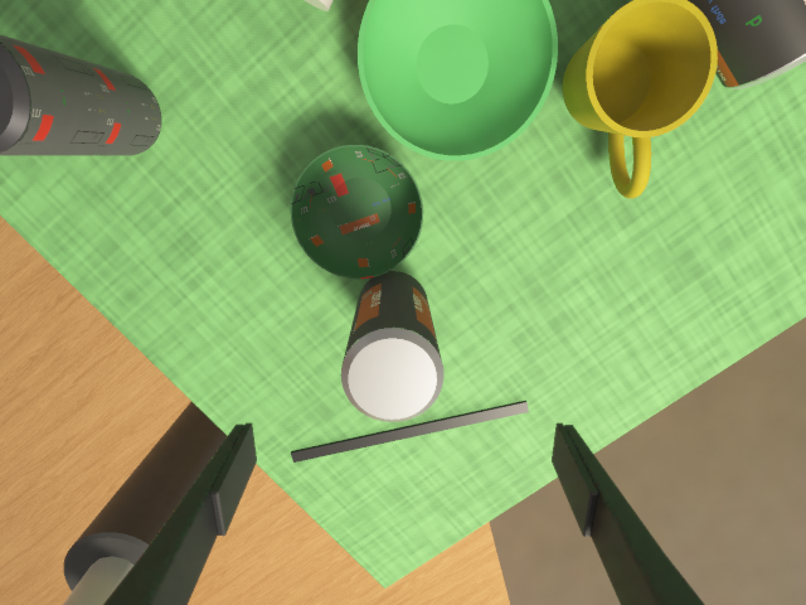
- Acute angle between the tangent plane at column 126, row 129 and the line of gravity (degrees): 0
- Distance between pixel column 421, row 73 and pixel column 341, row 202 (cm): 10.1
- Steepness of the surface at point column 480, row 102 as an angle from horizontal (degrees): 31
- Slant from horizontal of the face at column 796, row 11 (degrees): 22
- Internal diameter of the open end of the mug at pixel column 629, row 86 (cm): 6.6
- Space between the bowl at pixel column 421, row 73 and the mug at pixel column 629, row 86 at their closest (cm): 1.2
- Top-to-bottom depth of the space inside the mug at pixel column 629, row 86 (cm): 5.5
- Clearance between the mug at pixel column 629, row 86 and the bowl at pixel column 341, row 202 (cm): 11.1
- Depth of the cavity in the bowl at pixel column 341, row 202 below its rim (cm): 3.4
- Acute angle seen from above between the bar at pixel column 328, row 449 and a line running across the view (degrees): 13
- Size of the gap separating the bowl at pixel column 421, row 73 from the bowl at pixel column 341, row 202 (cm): 0.9
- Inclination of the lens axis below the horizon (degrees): 73
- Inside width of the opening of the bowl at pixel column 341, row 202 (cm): 8.5
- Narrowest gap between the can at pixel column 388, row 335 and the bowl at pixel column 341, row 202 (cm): 0.5
